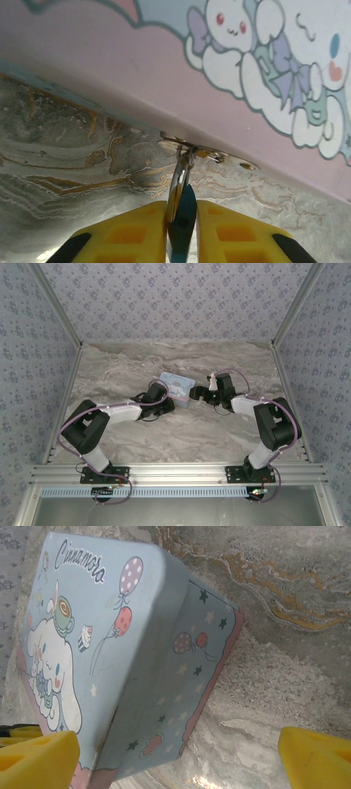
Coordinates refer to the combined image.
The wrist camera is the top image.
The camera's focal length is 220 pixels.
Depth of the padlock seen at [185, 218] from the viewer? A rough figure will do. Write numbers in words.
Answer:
eight centimetres
